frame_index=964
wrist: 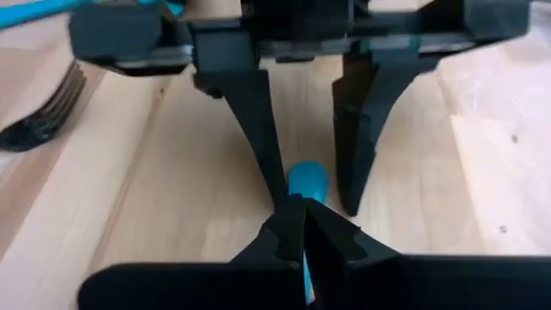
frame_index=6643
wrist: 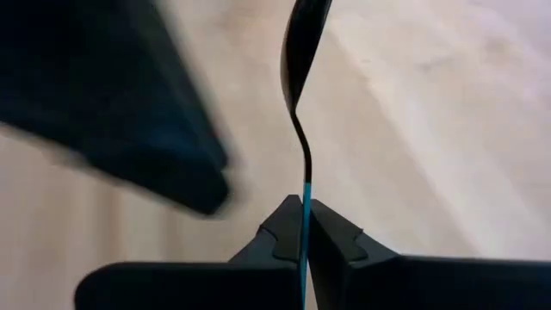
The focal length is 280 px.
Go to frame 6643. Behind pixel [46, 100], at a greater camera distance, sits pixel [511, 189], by 5.0 inches.
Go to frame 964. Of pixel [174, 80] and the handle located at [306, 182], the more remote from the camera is pixel [174, 80].
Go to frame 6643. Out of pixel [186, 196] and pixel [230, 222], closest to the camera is pixel [186, 196].
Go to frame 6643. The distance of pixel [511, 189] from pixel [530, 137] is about 1.8 inches.
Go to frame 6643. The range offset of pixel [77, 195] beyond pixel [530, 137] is 2.2 inches.
